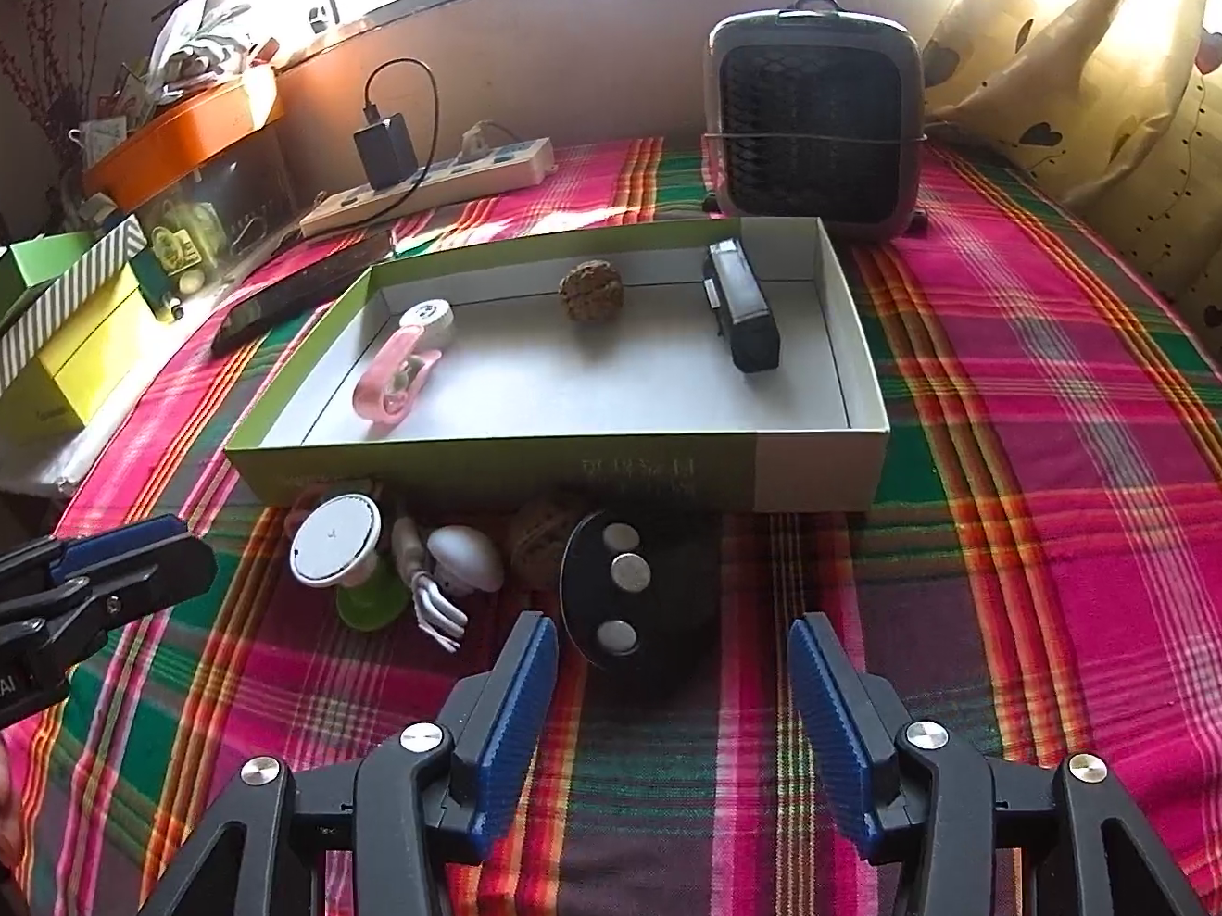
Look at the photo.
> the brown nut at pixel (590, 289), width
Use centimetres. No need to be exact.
3 centimetres
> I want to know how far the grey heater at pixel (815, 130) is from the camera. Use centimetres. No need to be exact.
24 centimetres
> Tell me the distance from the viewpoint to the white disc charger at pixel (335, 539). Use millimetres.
149 millimetres
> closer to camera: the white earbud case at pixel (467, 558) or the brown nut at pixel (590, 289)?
the white earbud case
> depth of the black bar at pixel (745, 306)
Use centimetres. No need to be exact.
21 centimetres
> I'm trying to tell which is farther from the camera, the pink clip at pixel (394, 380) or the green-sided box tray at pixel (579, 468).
the pink clip
